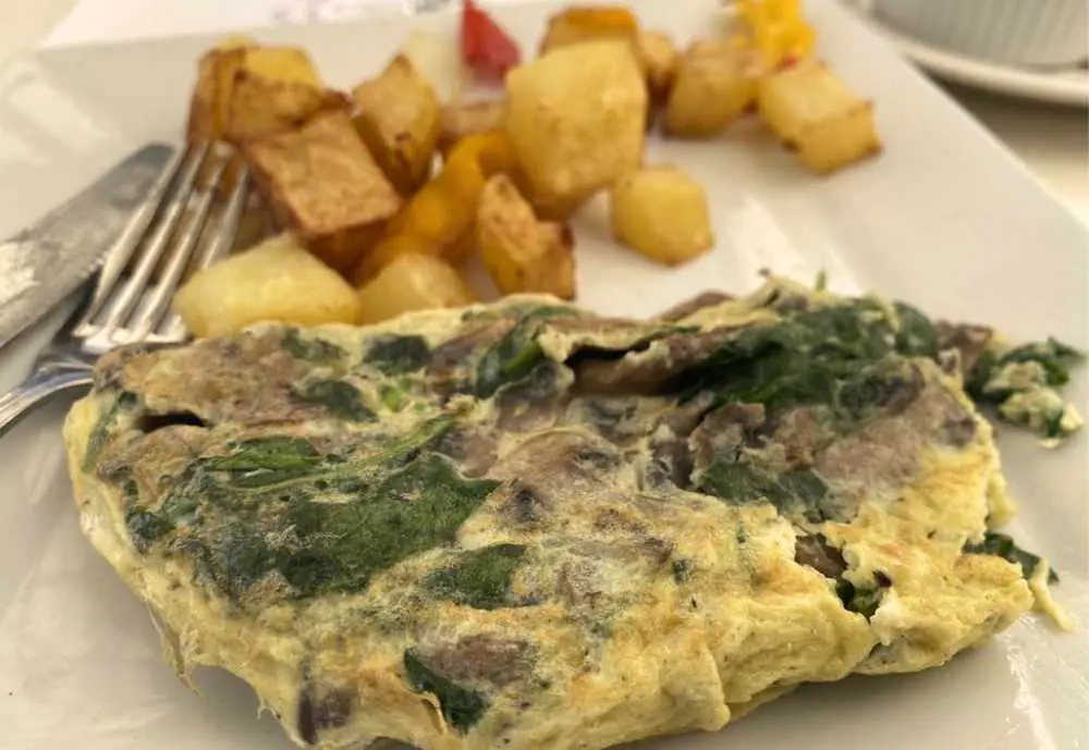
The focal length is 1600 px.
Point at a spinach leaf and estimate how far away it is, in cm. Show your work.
Pixel: (796, 356)
Endpoints: (685, 391), (892, 328)
Apparent size = √((892 - 685)² + (391 - 328)²) = 216 px
Physical size ≈ 3.6 cm
Distance from the camera = focal length · physical size / apparent size = 1600 · 3.6 / 216 = 26.7 cm
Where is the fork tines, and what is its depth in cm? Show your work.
Pixel: (167, 246)
Endpoints: (101, 348), (230, 152)
Apparent size = √((230 - 101)² + (348 - 152)²) = 235 px
Physical size ≈ 4.5 cm
Distance from the camera = focal length · physical size / apparent size = 1600 · 4.5 / 235 = 30.6 cm
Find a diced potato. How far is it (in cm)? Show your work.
Pixel: (266, 292)
Endpoints: (174, 298), (349, 285)
Apparent size = √((349 - 174)² + (298 - 285)²) = 175 px
Physical size ≈ 3.2 cm
Distance from the camera = focal length · physical size / apparent size = 1600 · 3.2 / 175 = 29.3 cm
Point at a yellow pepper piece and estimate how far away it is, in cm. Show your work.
Pixel: (444, 206)
Endpoints: (362, 282), (508, 138)
Apparent size = √((508 - 362)² + (282 - 138)²) = 205 px
Physical size ≈ 4.1 cm
Distance from the camera = focal length · physical size / apparent size = 1600 · 4.1 / 205 = 32.0 cm
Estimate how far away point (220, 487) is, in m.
0.236
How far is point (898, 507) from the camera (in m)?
0.246
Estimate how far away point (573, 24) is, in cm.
35.4
